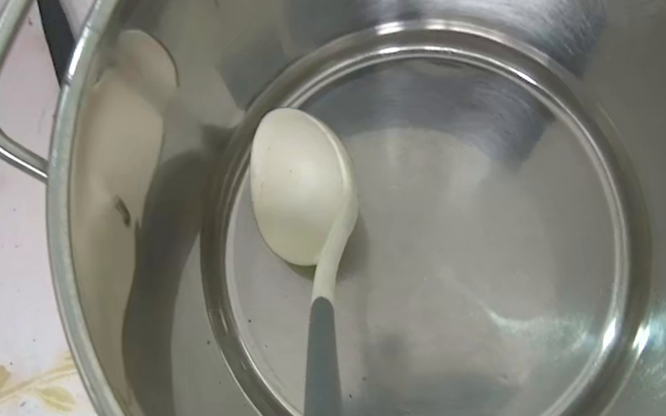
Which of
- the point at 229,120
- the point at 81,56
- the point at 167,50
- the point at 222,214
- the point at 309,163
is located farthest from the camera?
the point at 222,214

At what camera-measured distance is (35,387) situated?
1.144ft

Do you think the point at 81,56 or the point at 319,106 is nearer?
the point at 81,56

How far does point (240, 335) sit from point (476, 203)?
0.161 metres

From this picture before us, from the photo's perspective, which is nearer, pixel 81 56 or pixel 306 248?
pixel 81 56

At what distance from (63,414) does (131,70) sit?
230 millimetres

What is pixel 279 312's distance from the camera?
338mm

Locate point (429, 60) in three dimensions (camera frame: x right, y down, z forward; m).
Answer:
(0.059, -0.084, 0.357)

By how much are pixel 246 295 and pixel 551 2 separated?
0.223 m

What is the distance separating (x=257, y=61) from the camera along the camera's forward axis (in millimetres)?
317

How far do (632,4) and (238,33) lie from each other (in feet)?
0.588

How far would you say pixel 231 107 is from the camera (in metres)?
0.323

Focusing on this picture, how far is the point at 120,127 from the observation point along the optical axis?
22.1cm

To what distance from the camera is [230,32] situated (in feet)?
0.905

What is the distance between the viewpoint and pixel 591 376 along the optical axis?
31.2cm

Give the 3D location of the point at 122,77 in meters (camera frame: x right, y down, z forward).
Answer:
(-0.081, -0.046, 0.217)

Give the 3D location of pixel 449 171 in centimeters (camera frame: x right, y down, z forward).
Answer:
(7.0, -2.0, 34.8)

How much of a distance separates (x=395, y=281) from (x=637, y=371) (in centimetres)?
13.6

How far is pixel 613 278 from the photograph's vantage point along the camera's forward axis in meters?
0.323

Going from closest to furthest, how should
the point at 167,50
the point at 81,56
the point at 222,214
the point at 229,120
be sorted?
the point at 81,56 → the point at 167,50 → the point at 229,120 → the point at 222,214

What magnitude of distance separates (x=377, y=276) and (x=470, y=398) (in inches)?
3.31

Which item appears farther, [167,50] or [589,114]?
[589,114]

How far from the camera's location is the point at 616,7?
0.264m
